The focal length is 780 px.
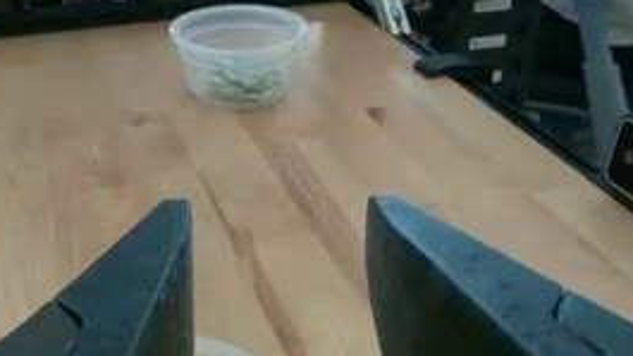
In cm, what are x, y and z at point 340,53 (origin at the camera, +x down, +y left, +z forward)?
(-10.9, -1.9, 68.1)

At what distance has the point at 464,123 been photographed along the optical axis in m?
0.576

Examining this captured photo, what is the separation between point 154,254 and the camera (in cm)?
8.5

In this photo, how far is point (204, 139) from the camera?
54.0cm

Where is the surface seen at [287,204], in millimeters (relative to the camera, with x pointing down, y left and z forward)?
(15, 19, 471)

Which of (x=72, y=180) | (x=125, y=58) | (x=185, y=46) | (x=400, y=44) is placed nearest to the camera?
(x=72, y=180)

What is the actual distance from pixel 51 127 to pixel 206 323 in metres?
0.243

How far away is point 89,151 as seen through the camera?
1.692 feet

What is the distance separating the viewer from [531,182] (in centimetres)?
50.5

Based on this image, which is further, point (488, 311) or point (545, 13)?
point (545, 13)

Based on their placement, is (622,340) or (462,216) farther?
(462,216)

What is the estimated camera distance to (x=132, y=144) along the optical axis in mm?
528

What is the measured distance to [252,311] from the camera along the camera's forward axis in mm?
388

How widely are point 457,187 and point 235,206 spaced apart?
0.451 feet

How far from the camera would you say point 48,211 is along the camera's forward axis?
17.84 inches

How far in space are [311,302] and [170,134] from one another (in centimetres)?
19.8

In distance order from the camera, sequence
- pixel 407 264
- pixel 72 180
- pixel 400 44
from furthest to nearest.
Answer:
pixel 400 44
pixel 72 180
pixel 407 264

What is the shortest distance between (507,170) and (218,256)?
202mm

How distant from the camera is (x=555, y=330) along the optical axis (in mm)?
72

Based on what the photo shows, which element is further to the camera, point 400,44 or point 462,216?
point 400,44

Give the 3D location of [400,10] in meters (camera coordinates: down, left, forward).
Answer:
(-0.161, -0.078, 0.748)

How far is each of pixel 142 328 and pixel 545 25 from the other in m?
0.963

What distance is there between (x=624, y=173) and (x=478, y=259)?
0.422m
